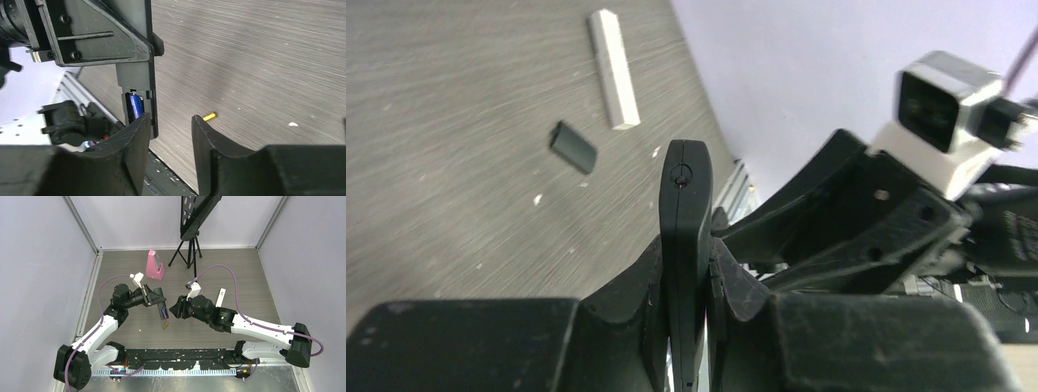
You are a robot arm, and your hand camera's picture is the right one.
- the small black cover seen at [571, 147] longest dimension: 0.059m
- farther of the white remote seen at [615, 69] and the small black cover seen at [571, 147]: The white remote
